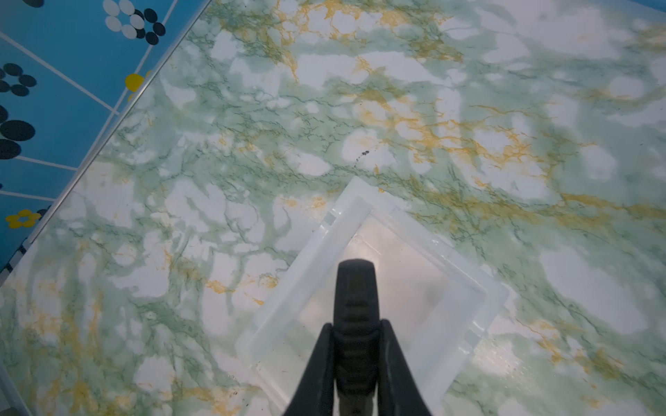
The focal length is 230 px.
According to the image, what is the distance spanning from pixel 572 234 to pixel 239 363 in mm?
339

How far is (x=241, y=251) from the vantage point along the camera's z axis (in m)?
0.260

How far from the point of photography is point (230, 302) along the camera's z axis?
251mm

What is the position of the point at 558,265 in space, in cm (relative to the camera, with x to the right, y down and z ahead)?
(18.7, 5.4, 20.7)

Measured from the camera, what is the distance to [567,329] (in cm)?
19.7

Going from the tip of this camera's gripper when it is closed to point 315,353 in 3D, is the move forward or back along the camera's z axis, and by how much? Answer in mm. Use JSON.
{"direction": "back", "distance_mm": 20}

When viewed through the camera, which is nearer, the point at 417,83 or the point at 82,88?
the point at 417,83

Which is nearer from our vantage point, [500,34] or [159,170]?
[500,34]

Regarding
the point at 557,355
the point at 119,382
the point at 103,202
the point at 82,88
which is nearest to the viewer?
the point at 557,355

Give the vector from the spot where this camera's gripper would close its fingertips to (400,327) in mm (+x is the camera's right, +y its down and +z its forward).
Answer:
(50, 60, 123)

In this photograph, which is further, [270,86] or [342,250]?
[270,86]

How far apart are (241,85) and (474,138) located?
0.287 m

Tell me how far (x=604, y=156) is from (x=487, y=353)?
20.3 centimetres

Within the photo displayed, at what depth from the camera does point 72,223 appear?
0.307 m

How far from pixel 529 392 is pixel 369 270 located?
0.712 ft

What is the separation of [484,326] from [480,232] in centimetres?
10.2

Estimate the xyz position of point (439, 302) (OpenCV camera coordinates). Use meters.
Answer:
(0.085, 0.087, 0.216)

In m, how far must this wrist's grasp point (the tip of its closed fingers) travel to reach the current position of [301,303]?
0.155

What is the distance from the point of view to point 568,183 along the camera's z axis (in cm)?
21.9

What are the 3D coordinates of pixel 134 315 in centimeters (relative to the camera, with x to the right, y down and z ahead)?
(-24.5, 12.3, 26.7)

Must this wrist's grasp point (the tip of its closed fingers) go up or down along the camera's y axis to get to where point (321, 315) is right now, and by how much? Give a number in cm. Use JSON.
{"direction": "down", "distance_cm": 5.6}

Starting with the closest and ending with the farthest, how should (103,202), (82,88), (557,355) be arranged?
1. (557,355)
2. (103,202)
3. (82,88)

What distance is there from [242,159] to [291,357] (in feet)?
0.689

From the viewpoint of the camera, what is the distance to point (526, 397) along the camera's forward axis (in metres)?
0.193

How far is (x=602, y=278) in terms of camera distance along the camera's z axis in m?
0.200

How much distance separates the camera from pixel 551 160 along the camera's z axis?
0.225 meters

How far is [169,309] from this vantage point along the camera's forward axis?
261 mm
